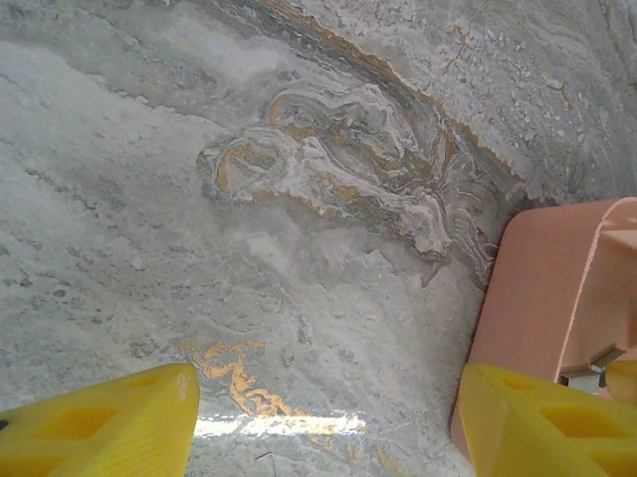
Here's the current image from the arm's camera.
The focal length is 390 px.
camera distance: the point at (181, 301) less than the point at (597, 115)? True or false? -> true
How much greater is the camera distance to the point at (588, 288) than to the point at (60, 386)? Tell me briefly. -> Looks like 97 mm.
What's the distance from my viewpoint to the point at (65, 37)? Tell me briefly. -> Approximately 101 mm.
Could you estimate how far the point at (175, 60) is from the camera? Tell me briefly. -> Somewhere near 113 mm.
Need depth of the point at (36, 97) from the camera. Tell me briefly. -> 100 mm, roughly.
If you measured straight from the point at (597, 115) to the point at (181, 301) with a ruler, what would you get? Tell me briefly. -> Around 217 mm, point to point.
